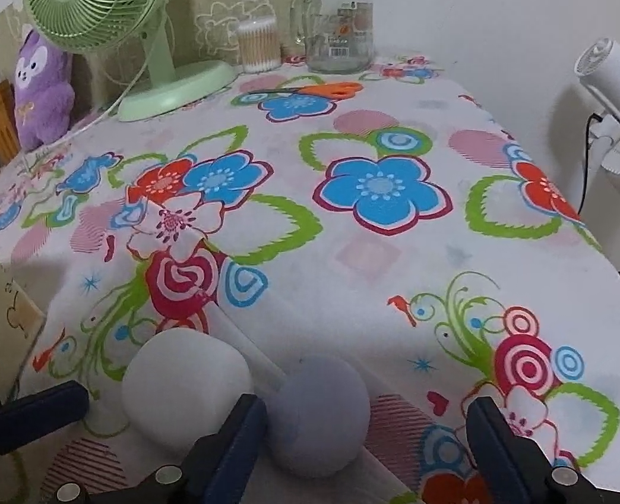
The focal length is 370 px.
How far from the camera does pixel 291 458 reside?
0.10m

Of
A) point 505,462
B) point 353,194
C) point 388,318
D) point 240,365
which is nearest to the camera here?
point 505,462

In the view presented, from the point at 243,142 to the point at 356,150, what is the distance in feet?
0.31

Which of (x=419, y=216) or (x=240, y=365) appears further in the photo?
(x=419, y=216)

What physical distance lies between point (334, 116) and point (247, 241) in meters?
0.17

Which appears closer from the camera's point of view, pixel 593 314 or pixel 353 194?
pixel 593 314

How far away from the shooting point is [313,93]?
1.189 ft

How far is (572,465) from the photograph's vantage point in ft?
0.29

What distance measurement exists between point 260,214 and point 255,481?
0.479ft

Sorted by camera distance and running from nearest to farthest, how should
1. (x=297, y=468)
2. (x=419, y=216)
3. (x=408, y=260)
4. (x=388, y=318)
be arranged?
(x=297, y=468)
(x=388, y=318)
(x=408, y=260)
(x=419, y=216)

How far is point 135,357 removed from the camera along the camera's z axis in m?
0.13

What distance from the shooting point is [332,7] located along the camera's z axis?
36.0 centimetres

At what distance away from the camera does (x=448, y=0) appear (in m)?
0.45

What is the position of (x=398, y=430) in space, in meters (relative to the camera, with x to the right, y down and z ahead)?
(0.030, 0.061, 0.112)

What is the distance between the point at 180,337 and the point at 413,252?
0.12 metres

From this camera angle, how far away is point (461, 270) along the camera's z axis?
16.4cm

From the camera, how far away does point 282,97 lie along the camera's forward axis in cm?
36.8

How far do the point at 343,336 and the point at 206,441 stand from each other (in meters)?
0.07

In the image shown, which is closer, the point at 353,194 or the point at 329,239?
the point at 329,239

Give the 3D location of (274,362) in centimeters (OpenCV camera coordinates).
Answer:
(-1.5, 4.4, 14.1)

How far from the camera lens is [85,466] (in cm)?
11.5

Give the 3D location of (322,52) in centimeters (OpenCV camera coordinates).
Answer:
(0.6, -24.5, 40.1)

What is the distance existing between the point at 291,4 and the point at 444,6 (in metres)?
0.23
